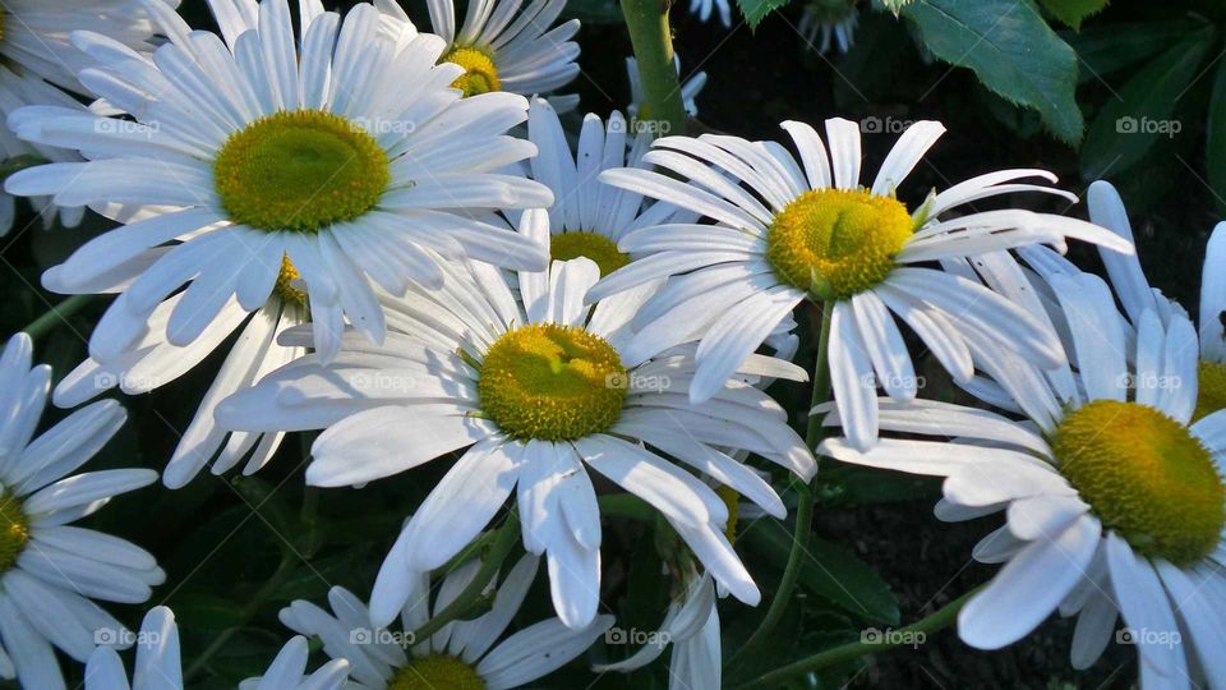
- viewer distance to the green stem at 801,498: 28.3 cm.
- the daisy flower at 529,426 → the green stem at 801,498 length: 4.6 cm.
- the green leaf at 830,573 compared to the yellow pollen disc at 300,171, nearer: The yellow pollen disc.
